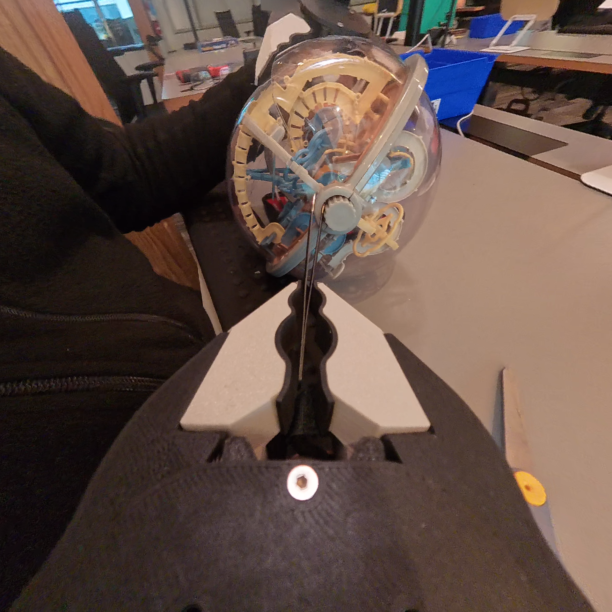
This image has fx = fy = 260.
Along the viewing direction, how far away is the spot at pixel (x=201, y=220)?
Maybe 37.9 cm.
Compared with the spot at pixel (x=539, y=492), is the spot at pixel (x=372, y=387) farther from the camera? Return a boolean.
false
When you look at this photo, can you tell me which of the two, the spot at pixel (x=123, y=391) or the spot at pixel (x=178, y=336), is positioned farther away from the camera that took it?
Probably the spot at pixel (x=178, y=336).
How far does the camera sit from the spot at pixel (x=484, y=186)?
The camera is 41.0 cm from the spot at pixel (x=484, y=186).
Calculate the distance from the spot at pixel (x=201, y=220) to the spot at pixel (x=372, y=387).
Approximately 38.2 cm.
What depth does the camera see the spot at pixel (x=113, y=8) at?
The camera is 389.8 cm from the spot at pixel (x=113, y=8).
